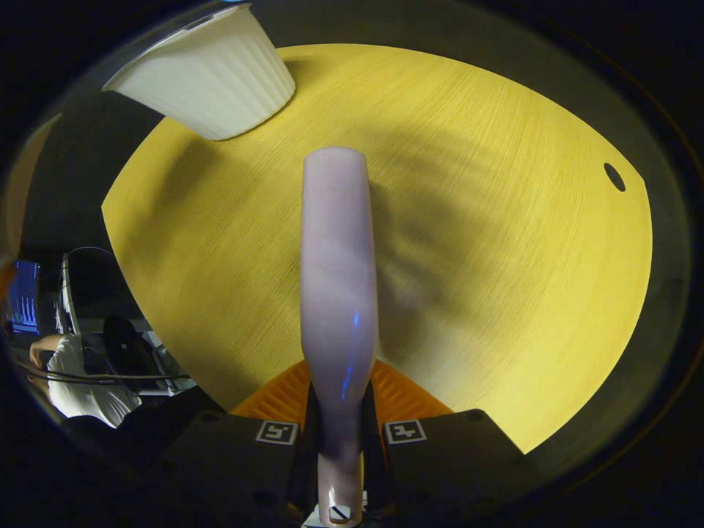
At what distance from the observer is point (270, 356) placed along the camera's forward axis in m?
0.155

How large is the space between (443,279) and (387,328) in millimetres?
50

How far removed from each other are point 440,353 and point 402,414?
0.072 meters

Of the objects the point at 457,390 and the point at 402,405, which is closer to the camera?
the point at 402,405

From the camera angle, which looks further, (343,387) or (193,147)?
(193,147)

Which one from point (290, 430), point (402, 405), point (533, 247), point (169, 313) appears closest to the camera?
point (290, 430)

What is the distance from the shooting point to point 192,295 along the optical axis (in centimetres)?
17.3

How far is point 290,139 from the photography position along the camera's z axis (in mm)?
166

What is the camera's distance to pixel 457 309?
0.137 m

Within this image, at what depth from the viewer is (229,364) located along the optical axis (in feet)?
0.533

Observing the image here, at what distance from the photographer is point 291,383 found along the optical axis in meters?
0.096

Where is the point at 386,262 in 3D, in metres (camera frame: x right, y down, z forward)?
(0.021, -0.001, 0.146)

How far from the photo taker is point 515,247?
13.2 cm

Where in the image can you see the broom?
[337,270]

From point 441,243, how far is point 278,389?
5.17 inches

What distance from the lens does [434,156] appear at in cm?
14.3

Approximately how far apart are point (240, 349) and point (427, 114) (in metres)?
0.263

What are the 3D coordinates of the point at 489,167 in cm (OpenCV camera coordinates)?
(10.1, -8.0, 13.6)
